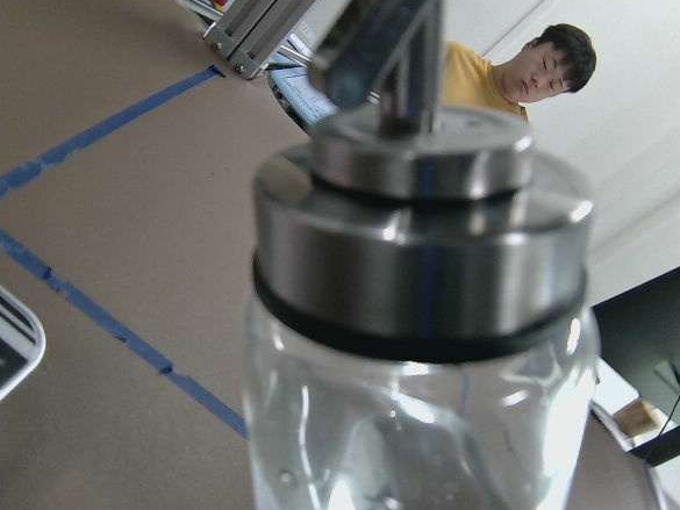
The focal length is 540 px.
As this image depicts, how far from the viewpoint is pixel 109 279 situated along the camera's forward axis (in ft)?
0.98

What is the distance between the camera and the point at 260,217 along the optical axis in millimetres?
398

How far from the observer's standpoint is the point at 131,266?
315 millimetres

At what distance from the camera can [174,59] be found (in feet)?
1.67

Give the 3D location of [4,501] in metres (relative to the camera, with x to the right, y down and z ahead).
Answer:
(-0.124, 0.091, 0.200)

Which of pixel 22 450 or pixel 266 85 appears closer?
pixel 22 450

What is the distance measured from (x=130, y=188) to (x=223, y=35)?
27.9 cm

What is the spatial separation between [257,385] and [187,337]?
0.05 meters

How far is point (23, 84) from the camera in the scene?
342 millimetres

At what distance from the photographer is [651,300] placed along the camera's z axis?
78.7cm

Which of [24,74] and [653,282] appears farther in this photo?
[653,282]

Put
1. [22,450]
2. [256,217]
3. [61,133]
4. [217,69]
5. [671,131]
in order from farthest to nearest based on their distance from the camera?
[671,131] → [217,69] → [256,217] → [61,133] → [22,450]

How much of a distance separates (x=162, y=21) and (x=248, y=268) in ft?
1.00

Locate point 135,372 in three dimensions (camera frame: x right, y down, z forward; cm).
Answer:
(-10.3, 5.9, 27.4)

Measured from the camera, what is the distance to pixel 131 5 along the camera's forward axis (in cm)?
51.2

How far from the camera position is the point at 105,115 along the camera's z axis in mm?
382

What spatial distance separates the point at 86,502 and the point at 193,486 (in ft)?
0.17

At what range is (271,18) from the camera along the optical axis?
1.789ft

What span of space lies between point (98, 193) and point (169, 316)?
0.09 metres

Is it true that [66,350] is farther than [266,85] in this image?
No

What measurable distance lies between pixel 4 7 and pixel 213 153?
0.576 feet

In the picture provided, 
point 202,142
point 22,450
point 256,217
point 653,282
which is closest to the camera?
point 22,450

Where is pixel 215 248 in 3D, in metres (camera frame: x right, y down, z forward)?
(-0.088, -0.005, 0.381)
